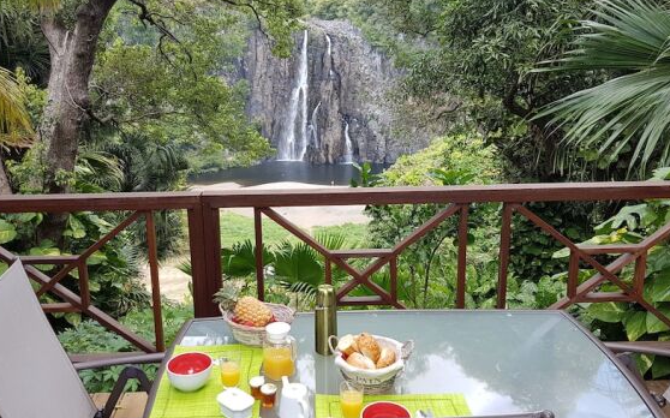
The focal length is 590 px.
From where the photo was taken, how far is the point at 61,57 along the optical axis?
7465 mm

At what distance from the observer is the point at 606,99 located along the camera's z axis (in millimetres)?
2470

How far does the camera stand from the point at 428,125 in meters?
9.09

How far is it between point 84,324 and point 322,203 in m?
2.09

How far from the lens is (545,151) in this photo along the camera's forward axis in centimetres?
546

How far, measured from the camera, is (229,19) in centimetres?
868

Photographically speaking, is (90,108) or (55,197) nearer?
(55,197)

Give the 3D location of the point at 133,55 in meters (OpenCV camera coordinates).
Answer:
(-3.04, -2.32, 8.81)

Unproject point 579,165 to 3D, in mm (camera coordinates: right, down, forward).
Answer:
(2166, -389, 5223)

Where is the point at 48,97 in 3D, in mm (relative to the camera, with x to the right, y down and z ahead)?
(-3541, -1374, 7199)

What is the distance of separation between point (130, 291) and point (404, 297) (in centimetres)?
394

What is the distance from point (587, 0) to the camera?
4.56 meters

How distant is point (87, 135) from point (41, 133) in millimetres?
2122

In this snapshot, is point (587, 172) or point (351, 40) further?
point (351, 40)

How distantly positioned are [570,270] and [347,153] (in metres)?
17.7

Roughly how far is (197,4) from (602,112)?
848cm

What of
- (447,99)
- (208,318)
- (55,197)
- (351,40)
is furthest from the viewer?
(351,40)

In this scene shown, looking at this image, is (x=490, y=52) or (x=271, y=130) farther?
(x=271, y=130)

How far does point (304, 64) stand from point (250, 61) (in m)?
1.96

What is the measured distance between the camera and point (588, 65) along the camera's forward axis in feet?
8.91

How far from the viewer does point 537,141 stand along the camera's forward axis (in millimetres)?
5500

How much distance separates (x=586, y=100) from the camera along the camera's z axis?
264cm

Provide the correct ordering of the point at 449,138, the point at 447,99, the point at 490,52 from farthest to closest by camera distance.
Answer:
the point at 449,138, the point at 447,99, the point at 490,52
